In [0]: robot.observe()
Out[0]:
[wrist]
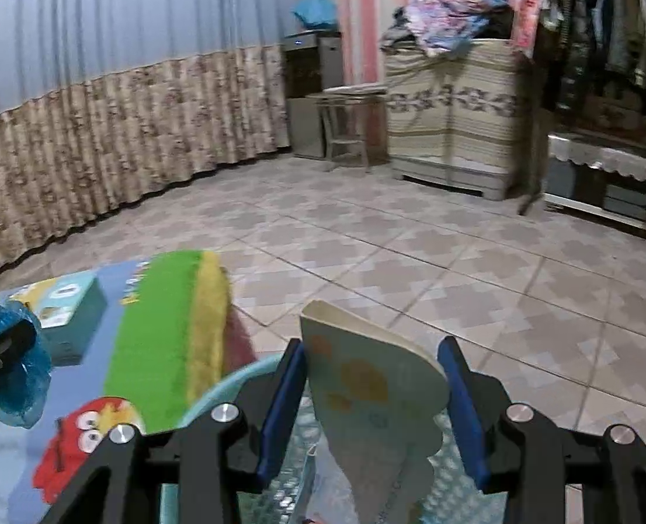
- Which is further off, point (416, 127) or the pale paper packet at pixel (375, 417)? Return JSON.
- {"value": "point (416, 127)"}
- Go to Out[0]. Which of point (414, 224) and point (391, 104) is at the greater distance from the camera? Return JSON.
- {"value": "point (391, 104)"}
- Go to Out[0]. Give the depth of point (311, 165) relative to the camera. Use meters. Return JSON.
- {"value_m": 2.62}
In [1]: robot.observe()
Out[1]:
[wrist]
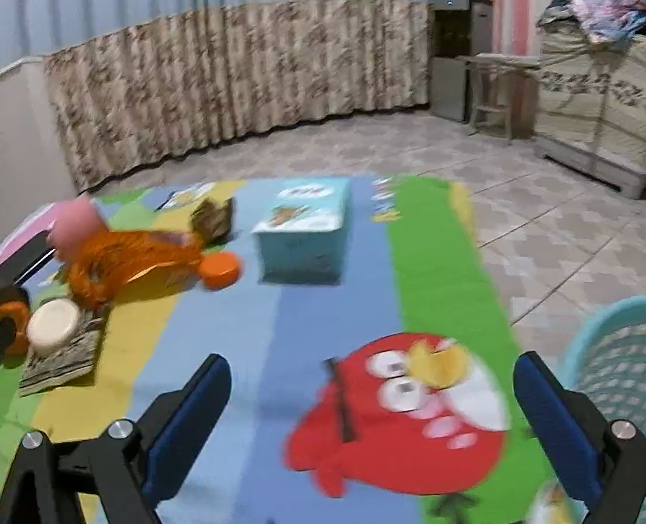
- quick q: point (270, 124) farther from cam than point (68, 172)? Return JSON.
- {"value": true}
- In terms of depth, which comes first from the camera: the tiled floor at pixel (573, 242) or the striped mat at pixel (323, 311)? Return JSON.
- {"value": "striped mat"}
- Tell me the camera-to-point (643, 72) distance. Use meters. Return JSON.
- {"value_m": 1.00}
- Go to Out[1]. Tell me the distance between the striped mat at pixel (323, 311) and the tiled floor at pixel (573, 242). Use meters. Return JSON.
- {"value_m": 1.23}
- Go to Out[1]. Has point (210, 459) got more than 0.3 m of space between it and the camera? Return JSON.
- {"value": false}
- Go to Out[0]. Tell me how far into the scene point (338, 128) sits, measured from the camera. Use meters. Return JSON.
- {"value_m": 2.54}
